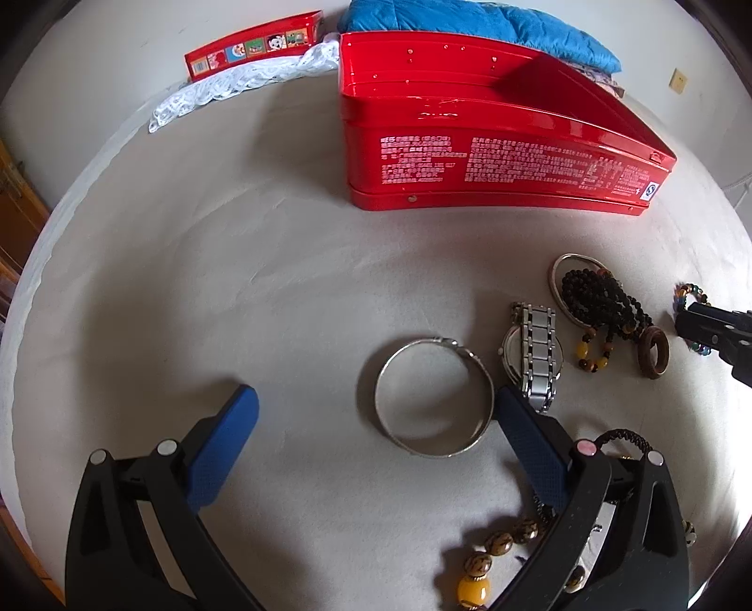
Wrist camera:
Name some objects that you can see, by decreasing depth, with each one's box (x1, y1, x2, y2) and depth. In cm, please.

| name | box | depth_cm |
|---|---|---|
| silver bangle bracelet | [374, 337, 495, 458] | 11.8 |
| black bead necklace | [562, 269, 653, 372] | 11.2 |
| silver wristwatch | [499, 302, 563, 413] | 10.6 |
| red metal box | [339, 31, 676, 215] | 10.4 |

